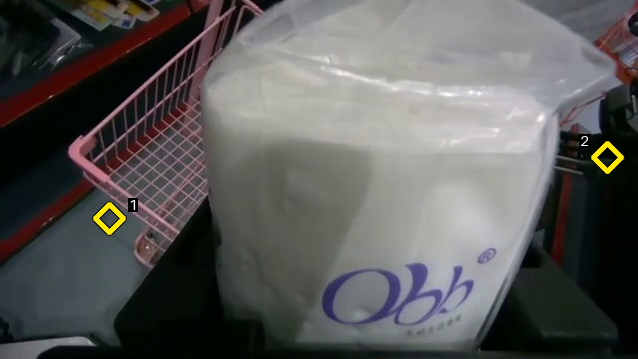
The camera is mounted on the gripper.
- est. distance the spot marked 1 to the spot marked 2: 184 cm.
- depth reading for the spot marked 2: 123 cm.
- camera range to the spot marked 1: 110 cm.
